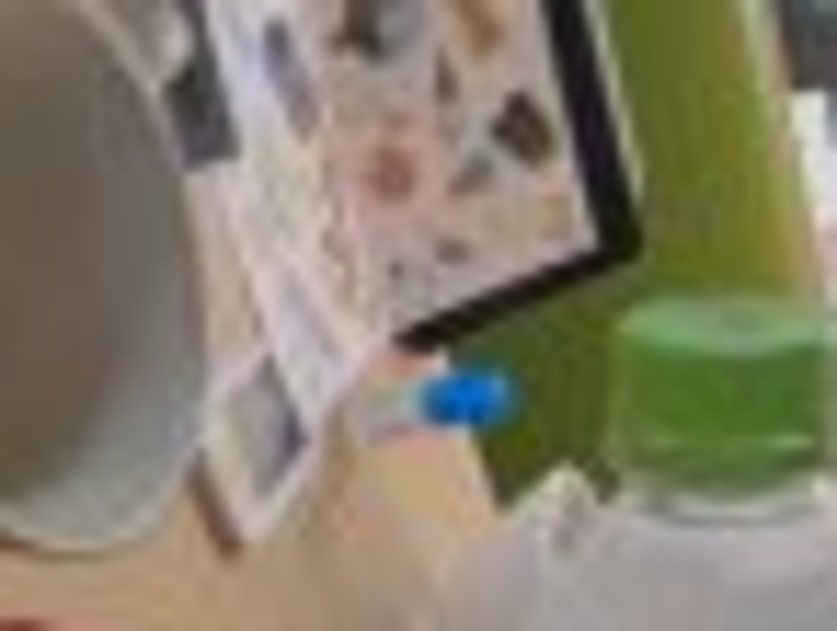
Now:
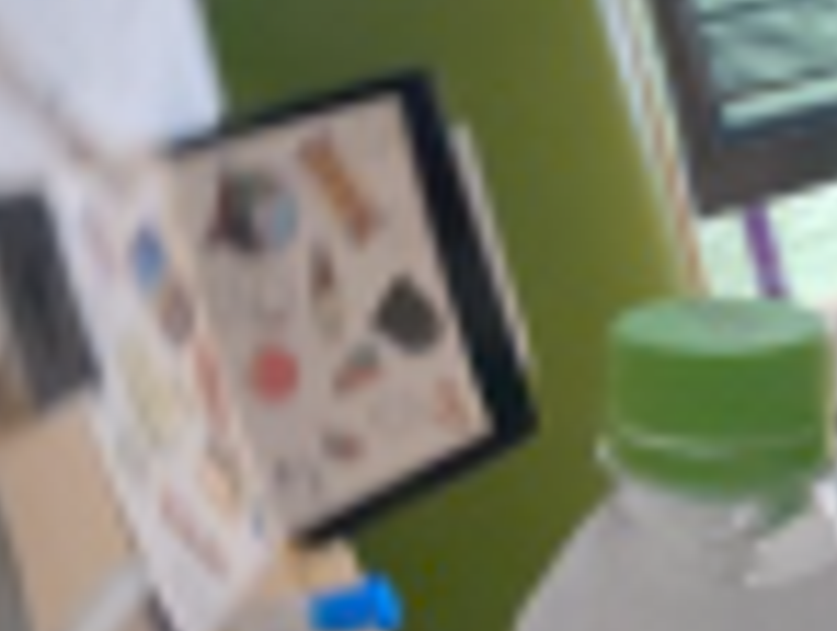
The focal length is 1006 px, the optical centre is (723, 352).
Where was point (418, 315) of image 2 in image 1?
[534, 129]
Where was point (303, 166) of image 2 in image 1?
out of view
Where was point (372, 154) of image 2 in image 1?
out of view
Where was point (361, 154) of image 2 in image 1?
out of view
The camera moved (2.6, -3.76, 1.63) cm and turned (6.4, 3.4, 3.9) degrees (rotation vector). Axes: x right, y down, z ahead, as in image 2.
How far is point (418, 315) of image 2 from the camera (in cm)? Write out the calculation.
Match in image 1: (534, 129)
Lens distortion: too large to triangulate
Estimated depth ≈ 57.8 cm
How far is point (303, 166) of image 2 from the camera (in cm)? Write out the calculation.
Match in image 1: out of view, so can't triangulate
Estimated depth ≈ 53.1 cm
